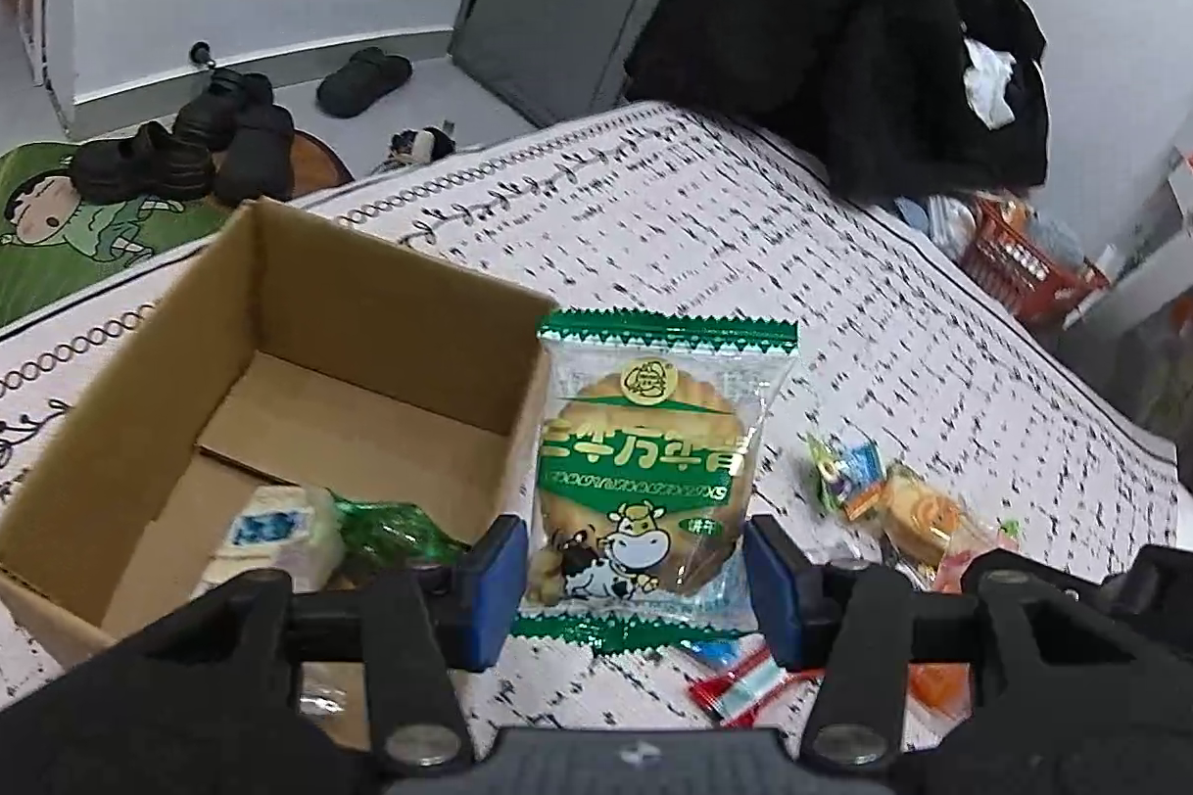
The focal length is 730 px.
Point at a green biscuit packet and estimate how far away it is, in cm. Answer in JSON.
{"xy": [645, 479], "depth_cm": 14.5}
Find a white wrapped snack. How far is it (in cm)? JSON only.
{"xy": [278, 537], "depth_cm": 23.4}
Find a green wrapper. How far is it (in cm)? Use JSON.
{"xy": [391, 528], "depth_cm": 26.1}
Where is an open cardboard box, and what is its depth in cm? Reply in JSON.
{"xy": [156, 449], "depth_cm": 24.9}
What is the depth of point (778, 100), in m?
0.647
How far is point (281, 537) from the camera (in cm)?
23.6
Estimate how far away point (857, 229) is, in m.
0.636
